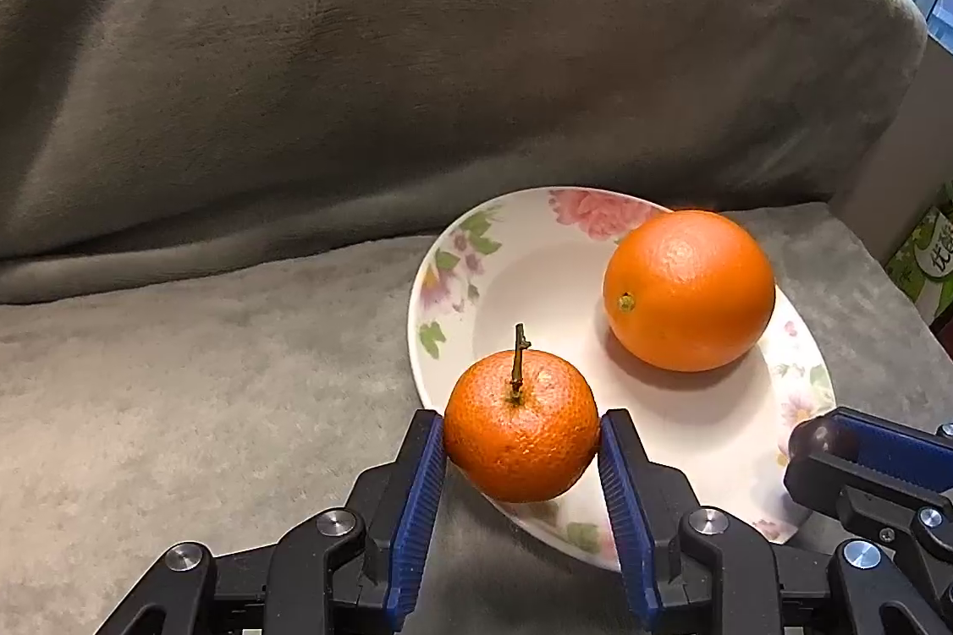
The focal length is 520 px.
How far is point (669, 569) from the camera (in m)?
0.071
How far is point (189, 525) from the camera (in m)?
0.127
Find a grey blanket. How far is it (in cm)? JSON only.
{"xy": [186, 20], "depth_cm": 12.5}
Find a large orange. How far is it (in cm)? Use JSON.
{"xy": [690, 291], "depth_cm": 17.9}
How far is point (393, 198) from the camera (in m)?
0.231
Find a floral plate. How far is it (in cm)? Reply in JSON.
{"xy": [530, 257], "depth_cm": 22.4}
